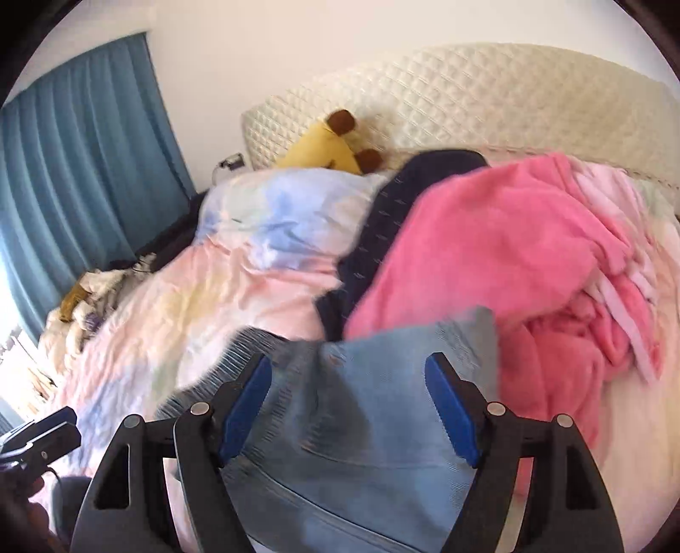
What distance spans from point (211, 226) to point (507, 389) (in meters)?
1.029

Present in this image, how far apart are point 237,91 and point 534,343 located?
1.455m

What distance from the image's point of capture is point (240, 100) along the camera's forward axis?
97.9 centimetres

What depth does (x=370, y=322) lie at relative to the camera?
0.987 feet

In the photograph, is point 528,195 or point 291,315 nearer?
point 528,195

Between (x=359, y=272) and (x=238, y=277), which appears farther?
(x=238, y=277)

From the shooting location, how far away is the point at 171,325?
21.91 inches

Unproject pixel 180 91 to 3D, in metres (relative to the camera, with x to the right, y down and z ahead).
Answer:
(-1.097, -1.292, 1.100)

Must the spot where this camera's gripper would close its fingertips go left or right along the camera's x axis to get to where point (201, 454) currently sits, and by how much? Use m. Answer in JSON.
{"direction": "left", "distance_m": 0.041}

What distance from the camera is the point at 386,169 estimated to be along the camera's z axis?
77.5 centimetres

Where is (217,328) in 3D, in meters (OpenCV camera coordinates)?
(-0.255, 0.083, 0.471)

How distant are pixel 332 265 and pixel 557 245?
38.2 centimetres

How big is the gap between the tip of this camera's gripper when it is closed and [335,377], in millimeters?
133

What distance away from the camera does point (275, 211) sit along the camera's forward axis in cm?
56.6

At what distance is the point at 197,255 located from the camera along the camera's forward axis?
2.613 feet

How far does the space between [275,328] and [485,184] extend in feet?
1.216

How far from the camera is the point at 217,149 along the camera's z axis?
1304mm

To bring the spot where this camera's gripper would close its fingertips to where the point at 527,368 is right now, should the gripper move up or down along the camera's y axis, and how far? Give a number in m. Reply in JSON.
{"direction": "down", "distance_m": 0.036}

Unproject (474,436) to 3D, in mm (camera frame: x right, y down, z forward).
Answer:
(38, 44, 61)

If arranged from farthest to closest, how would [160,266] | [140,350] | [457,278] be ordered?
1. [160,266]
2. [140,350]
3. [457,278]

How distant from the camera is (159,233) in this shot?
1.539 meters

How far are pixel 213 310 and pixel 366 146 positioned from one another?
27.27 inches

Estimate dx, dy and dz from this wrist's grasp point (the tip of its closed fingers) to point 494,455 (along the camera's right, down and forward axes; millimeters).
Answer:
(39, 9, -78)

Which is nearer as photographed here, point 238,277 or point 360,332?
point 360,332

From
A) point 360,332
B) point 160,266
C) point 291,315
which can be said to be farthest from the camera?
point 160,266

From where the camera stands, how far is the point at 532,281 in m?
0.201

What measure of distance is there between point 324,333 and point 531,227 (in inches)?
12.04
